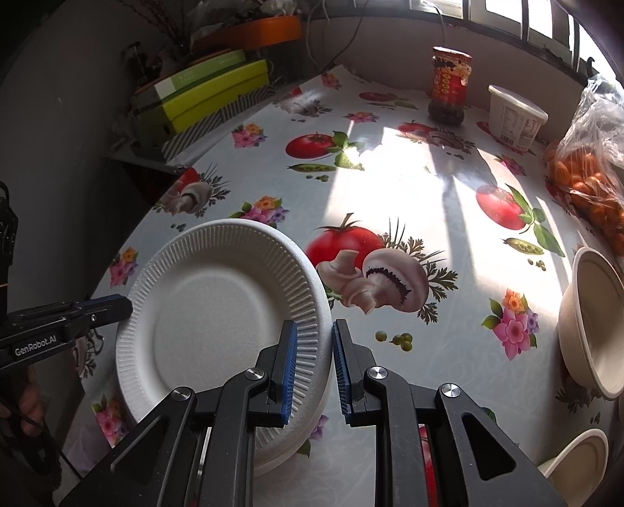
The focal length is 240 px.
Q: Give me the range from the camera to pixel (248, 239). Use centimeters.
A: Estimated at 16.0 centimetres.
Q: whats closer to the camera pixel (260, 214) or pixel (423, 358)
A: Pixel (423, 358), I think.
Q: Depth of pixel (399, 335) from the viewer? Use centimeters.
A: 14.7 centimetres or so.
Q: In terms of distance to the camera, which is greater: pixel (357, 437) or pixel (500, 270)?
A: Pixel (500, 270) lies farther out.
Q: So is pixel (186, 214) further from the camera than 47 centimetres, would you say? Answer yes or no.
A: no
Q: How much is the distance from pixel (423, 358) to pixel (500, 270)? Use centimeters.
A: Estimated: 10.6 centimetres.
